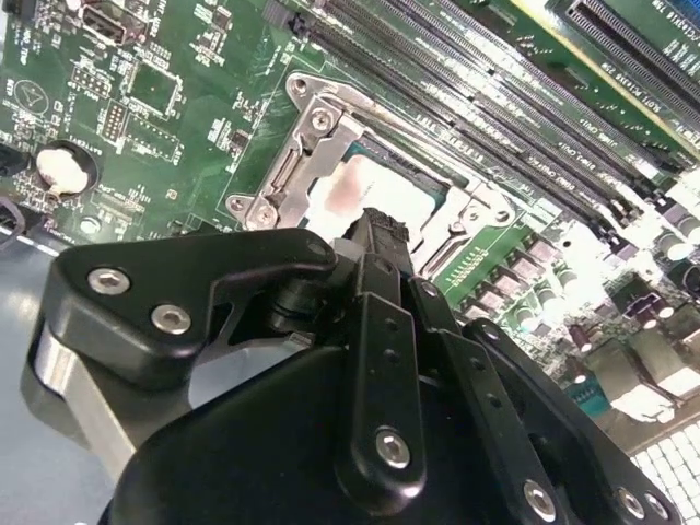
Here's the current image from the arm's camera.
Question: Depth of the cpu at pixel [366, 197] from the viewer?
Answer: It's roughly 16.8 cm from the lens.

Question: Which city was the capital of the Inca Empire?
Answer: Cusco

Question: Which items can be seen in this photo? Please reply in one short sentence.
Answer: A black gripper, a green circuit board, a processor in a metal socket frame, long memory slots and a round coin battery are visible.

Question: Could you tell me how far apart point [49, 222] and the cpu at pixel [366, 197] really are?
Answer: 14.3 cm or so.

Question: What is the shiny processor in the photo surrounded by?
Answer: A metal socket frame

Question: Range to point [412, 84]?
Answer: Its depth is about 14.9 cm.

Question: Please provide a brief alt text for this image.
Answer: Robotic gripper above a computer motherboard

